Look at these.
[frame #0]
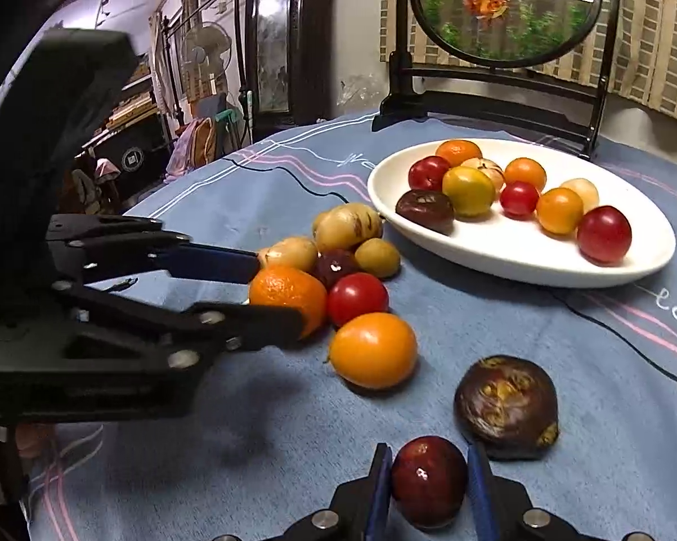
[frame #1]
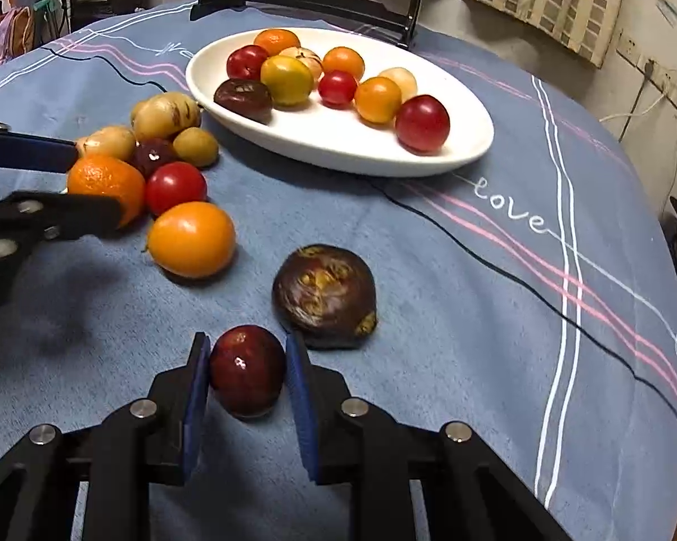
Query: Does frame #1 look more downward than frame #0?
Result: yes
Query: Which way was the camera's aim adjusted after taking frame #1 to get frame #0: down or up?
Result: up
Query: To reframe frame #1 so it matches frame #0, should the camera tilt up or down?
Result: up
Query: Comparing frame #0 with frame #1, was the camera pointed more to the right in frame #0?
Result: no
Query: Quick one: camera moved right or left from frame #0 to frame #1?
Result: right
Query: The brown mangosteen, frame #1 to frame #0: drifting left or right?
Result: right
